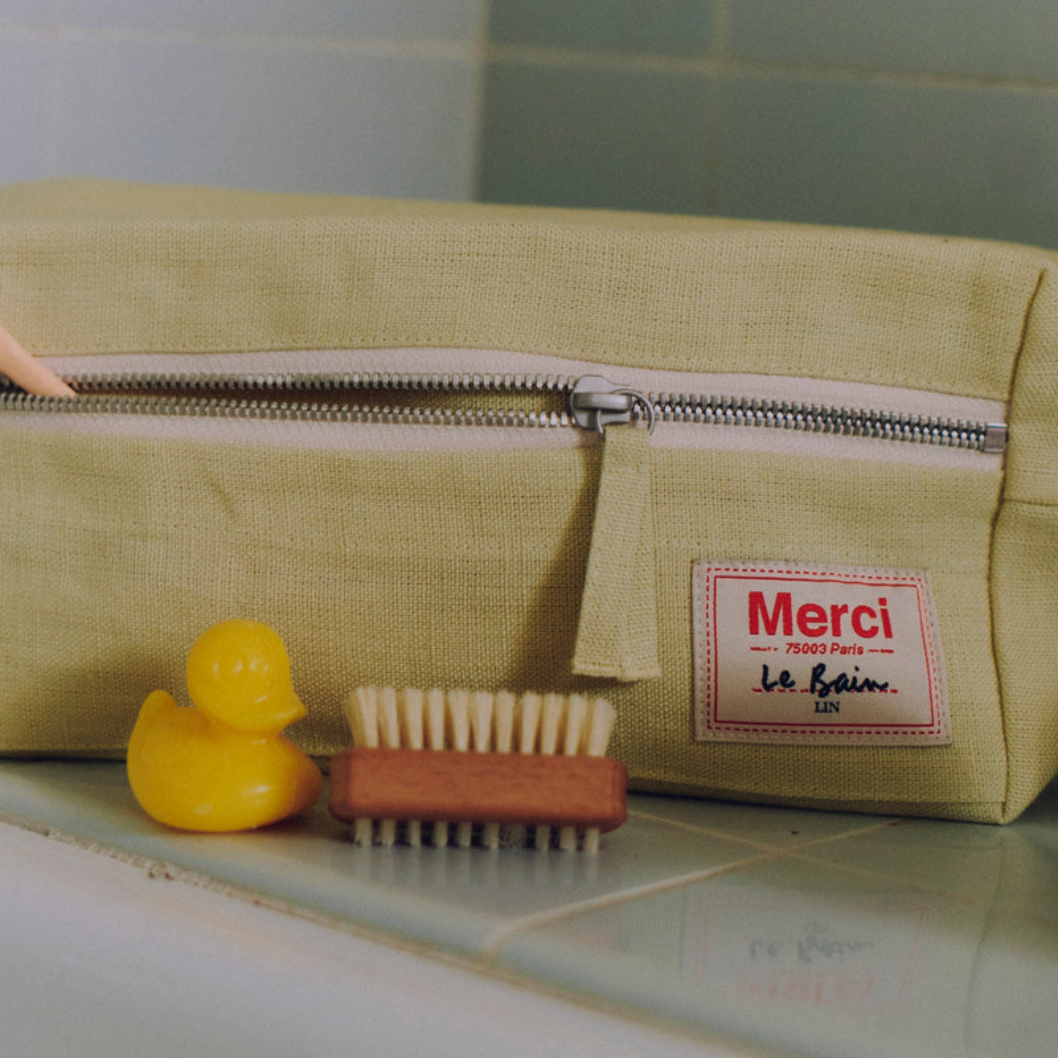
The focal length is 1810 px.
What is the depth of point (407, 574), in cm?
46.2
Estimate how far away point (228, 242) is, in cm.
47.0
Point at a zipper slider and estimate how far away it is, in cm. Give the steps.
Position in the image: (609, 405)
Opposite edges: (570, 397), (656, 414)
Span in pixels = sqrt((656 - 570)^2 + (414 - 397)^2) = 88 px
True span: about 2.2 cm
Depth = focal length * true span / span in pixels = 1810 * 2.2 / 88 = 45.3 cm
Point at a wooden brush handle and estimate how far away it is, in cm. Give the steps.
Position in the image: (478, 787)
Opposite edges: (332, 782), (623, 792)
Span in pixels = sqrt((623 - 332)^2 + (792 - 782)^2) = 291 px
True span: about 6.3 cm
Depth = focal length * true span / span in pixels = 1810 * 6.3 / 291 = 39.2 cm
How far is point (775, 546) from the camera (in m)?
0.455
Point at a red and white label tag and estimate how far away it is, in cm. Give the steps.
Position in the image: (816, 656)
Opposite edges: (694, 638), (943, 675)
Span in pixels = sqrt((943 - 694)^2 + (675 - 638)^2) = 252 px
True span: about 6.3 cm
Depth = focal length * true span / span in pixels = 1810 * 6.3 / 252 = 45.2 cm
